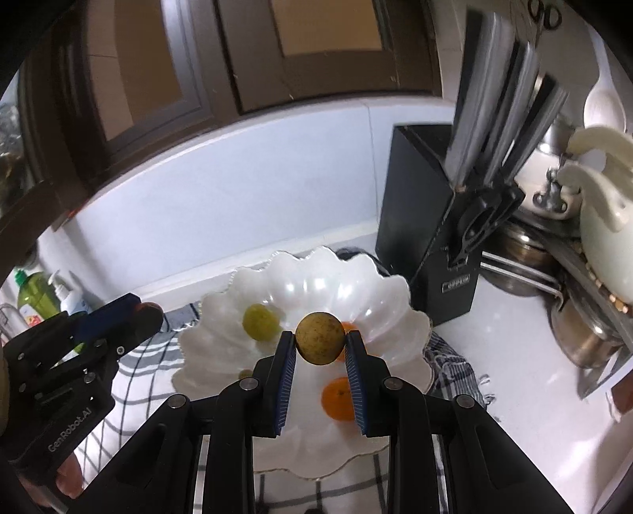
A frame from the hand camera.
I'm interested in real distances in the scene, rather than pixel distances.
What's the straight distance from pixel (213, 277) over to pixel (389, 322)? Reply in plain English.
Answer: ~28.5 cm
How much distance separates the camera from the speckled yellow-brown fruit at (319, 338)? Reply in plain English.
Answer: Around 11.3 cm.
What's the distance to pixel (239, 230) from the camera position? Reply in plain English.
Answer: Around 35.7 cm.
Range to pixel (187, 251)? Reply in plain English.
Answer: The depth is 35.6 cm.
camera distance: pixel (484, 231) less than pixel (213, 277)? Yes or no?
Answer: yes
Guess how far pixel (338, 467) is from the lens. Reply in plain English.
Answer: Roughly 14.0 cm from the viewpoint.
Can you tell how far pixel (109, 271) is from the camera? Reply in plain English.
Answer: Maybe 33.1 cm.
